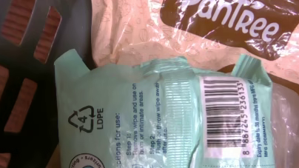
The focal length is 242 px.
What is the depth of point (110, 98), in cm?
7.4
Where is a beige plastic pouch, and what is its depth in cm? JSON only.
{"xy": [147, 19], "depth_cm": 12.2}
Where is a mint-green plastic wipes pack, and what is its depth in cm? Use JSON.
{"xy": [161, 152], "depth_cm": 7.3}
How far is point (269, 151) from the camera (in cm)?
7.6
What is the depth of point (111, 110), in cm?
7.3
